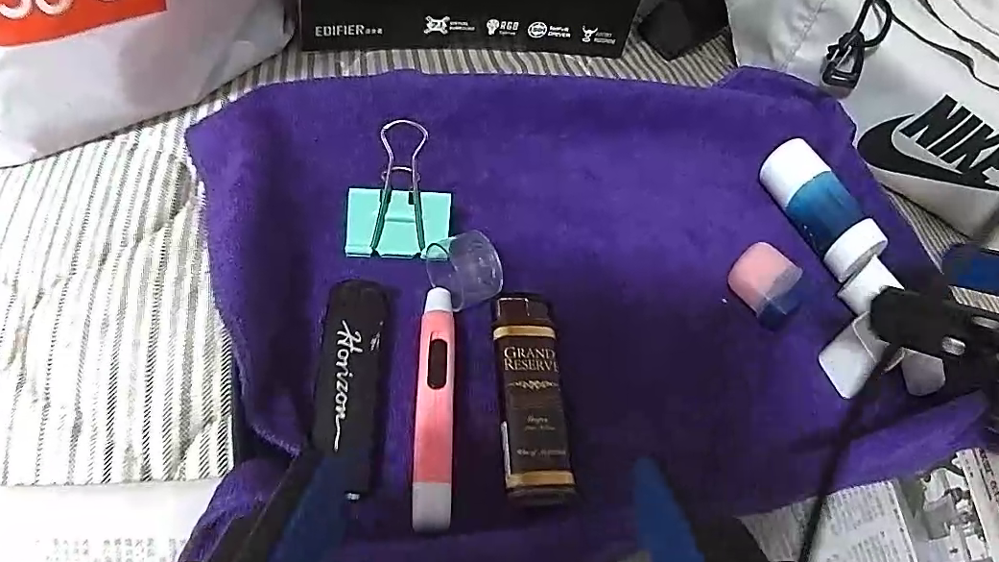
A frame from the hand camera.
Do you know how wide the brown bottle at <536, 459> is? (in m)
0.021 m
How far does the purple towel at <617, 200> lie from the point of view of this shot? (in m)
0.278 m
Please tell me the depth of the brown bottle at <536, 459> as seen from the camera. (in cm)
18.9 cm
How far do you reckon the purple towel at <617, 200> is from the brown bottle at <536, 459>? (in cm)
14.4 cm
